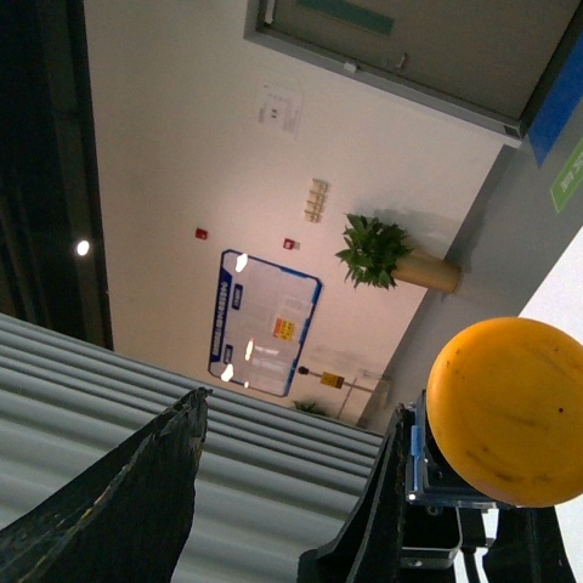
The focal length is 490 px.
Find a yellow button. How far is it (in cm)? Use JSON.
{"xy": [525, 412], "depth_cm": 8.9}
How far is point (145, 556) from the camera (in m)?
0.077
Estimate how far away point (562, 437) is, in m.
0.088
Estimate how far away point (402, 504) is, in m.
0.114
